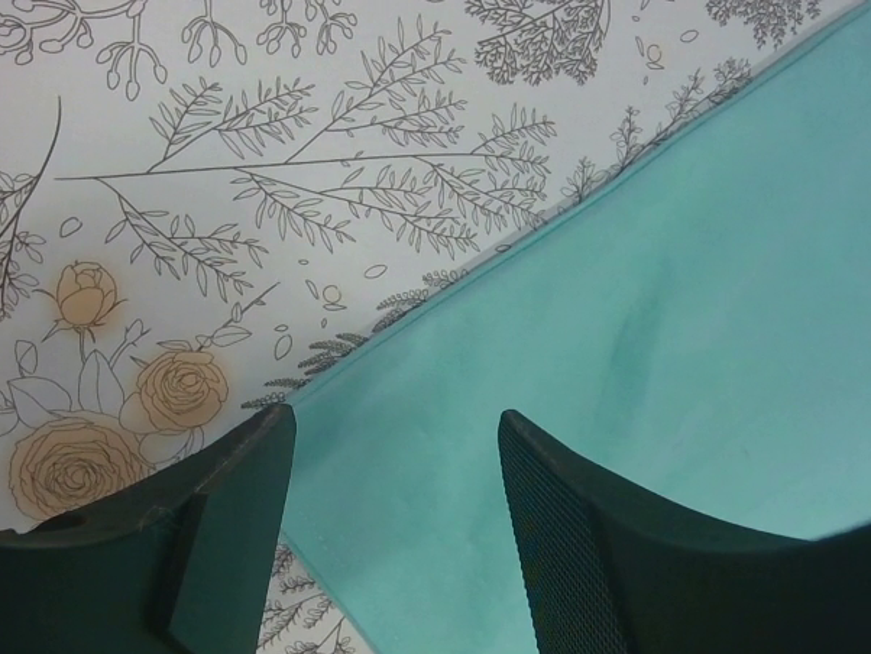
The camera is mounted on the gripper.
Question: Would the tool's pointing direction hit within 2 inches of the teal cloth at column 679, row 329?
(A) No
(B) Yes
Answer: A

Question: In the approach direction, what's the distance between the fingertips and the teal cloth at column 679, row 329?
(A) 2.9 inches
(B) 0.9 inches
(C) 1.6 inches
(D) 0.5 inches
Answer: A

